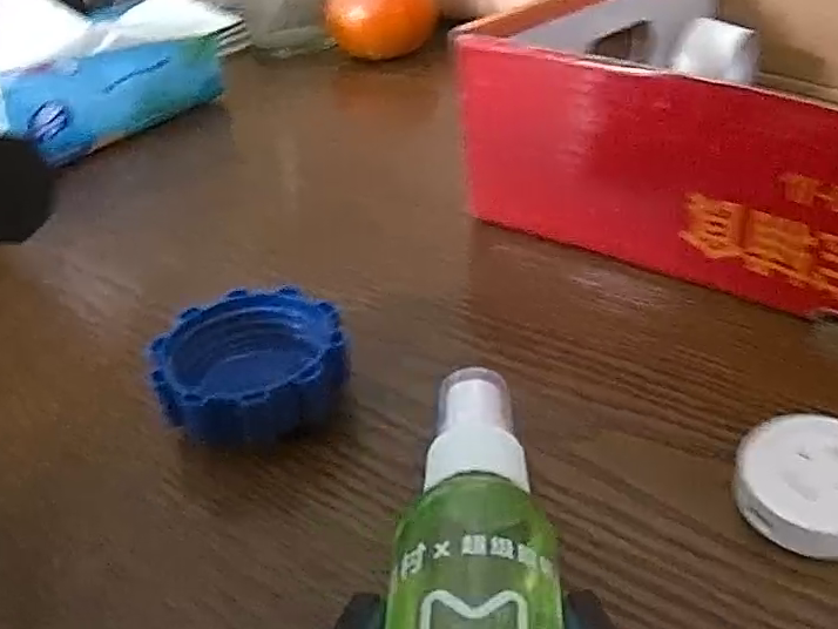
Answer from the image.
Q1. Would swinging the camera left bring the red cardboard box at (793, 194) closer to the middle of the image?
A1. No.

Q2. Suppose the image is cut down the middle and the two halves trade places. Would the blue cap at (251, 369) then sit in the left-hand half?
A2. No.

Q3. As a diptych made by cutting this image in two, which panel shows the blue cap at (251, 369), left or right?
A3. Left.

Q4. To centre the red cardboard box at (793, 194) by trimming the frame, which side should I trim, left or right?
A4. Left.

